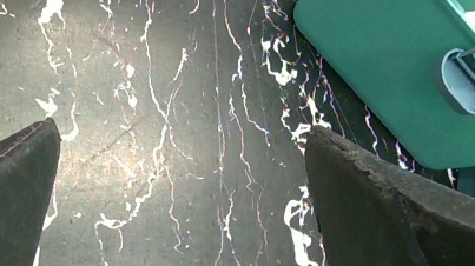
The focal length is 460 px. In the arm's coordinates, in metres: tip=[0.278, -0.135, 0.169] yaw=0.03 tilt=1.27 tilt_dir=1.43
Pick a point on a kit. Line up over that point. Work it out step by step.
Kit: at (394, 40)
Spot straight below the gripper: (64, 189)
Error right in the image ≈ 0.215 m
Error up in the image ≈ 0.112 m
Image right, in the arm's axes = (cos(yaw), sin(yaw)) = (cos(0.03), sin(0.03)) = (1.000, 0.030)
Image up, in the arm's axes = (-sin(yaw), cos(yaw)) = (-0.030, 1.000)
Move = error right · image right + error up · image up = 0.215 · (1.000, 0.030) + 0.112 · (-0.030, 1.000) = (0.212, 0.118) m
Target = tip + move = (0.278, -0.135) + (0.212, 0.118) = (0.490, -0.017) m
Length of the move = √(0.212² + 0.118²) = 0.243 m
Lined up before moving (within 0.02 m)? 0.243 ≥ 0.02, so no
